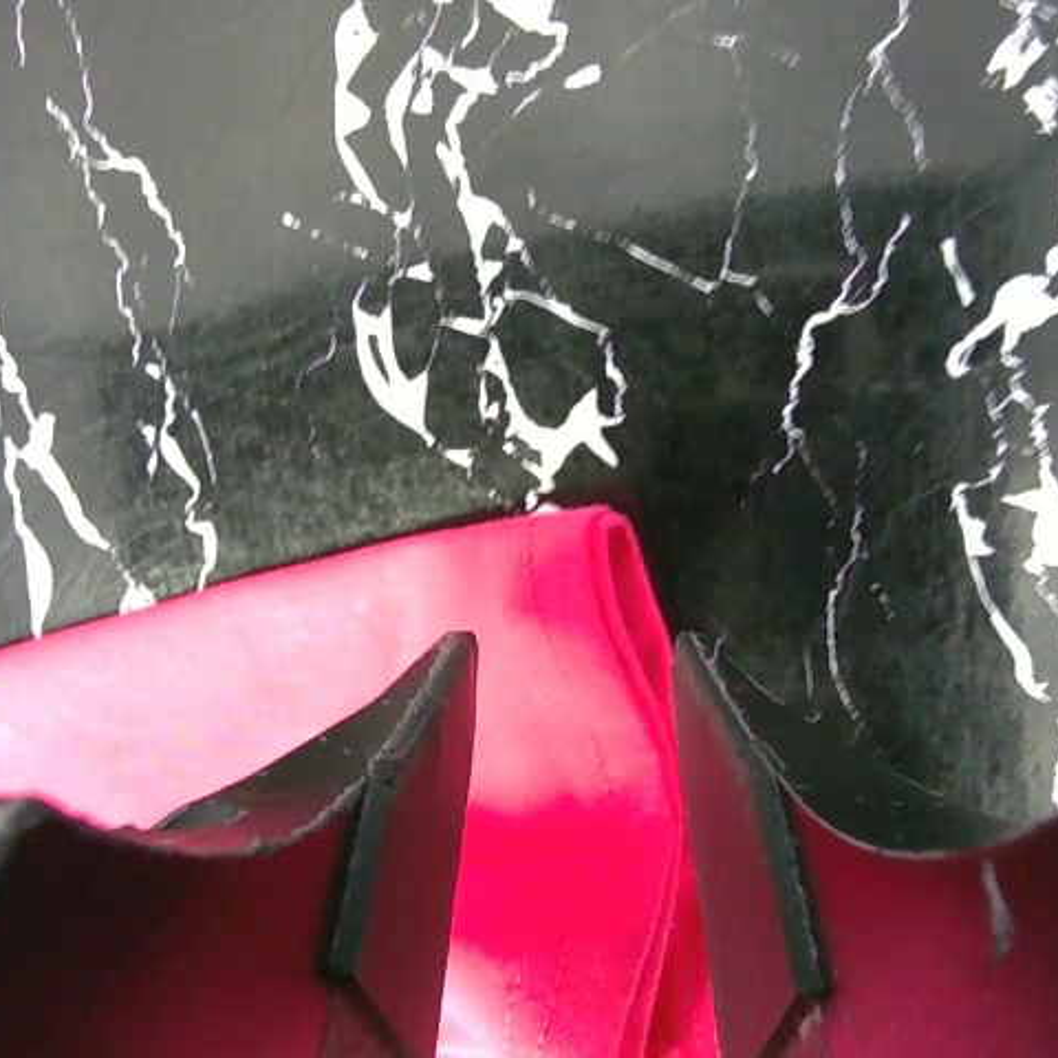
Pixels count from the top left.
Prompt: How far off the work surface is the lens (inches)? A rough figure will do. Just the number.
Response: 6

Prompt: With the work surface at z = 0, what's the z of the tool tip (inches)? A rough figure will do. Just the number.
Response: 1

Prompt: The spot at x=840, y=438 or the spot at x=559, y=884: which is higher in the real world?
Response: spot at x=559, y=884

